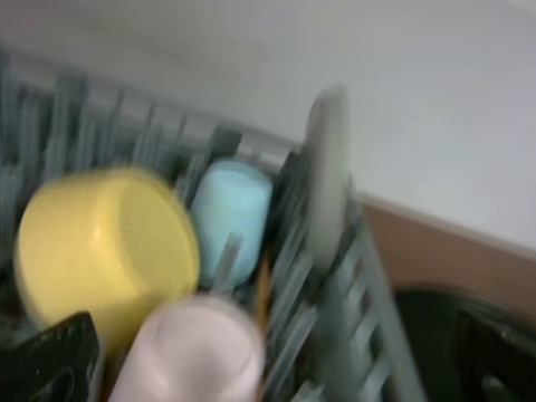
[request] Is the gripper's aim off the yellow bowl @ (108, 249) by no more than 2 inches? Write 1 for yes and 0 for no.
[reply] 0
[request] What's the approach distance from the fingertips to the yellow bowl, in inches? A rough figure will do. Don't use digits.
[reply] Three inches
